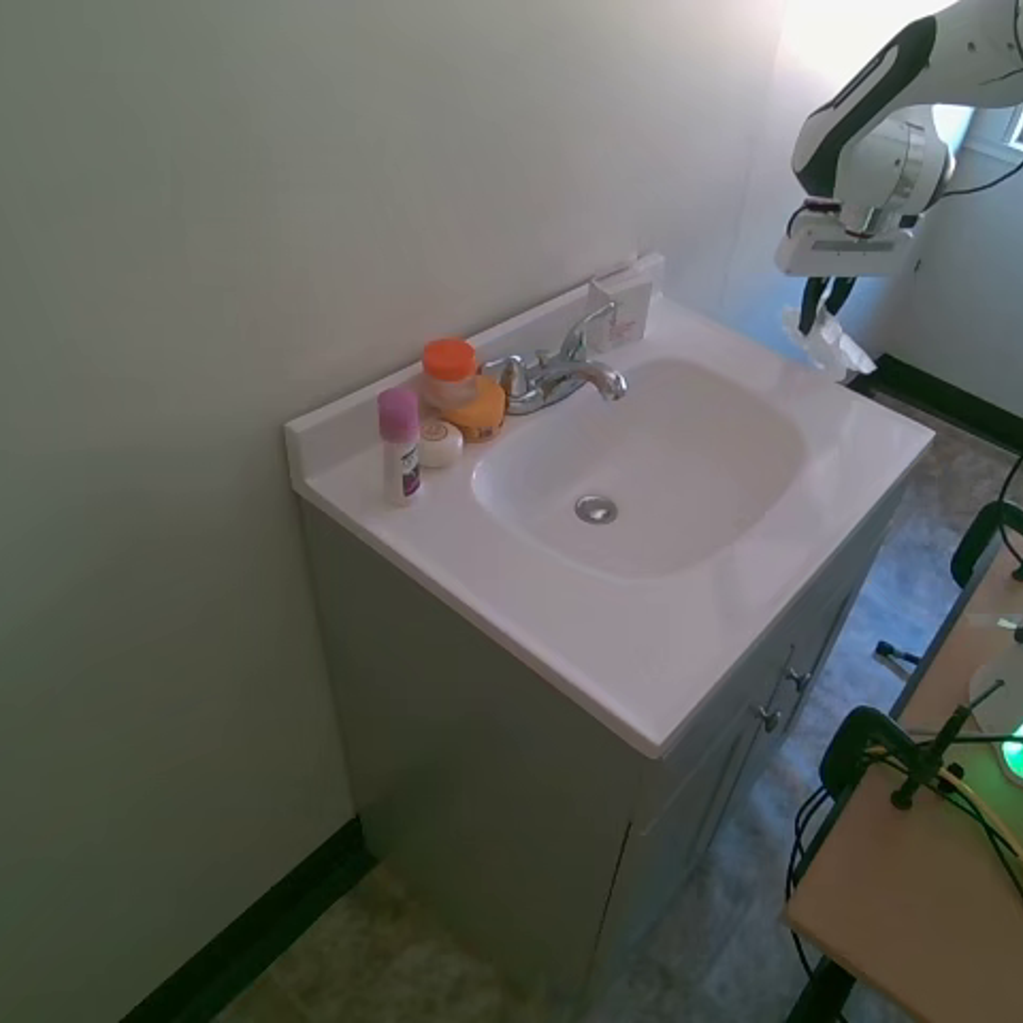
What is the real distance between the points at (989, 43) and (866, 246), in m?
0.408
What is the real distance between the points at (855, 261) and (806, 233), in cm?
10.4
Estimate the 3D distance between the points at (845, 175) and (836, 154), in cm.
3.3
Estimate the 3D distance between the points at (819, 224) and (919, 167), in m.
0.162
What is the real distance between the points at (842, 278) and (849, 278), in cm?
1.1
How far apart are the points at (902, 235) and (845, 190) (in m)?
0.219
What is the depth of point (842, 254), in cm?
111.4
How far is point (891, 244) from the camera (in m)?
1.137
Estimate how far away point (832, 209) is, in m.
1.072
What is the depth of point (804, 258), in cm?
109.5
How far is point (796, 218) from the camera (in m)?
1.062
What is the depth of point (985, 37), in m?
0.718
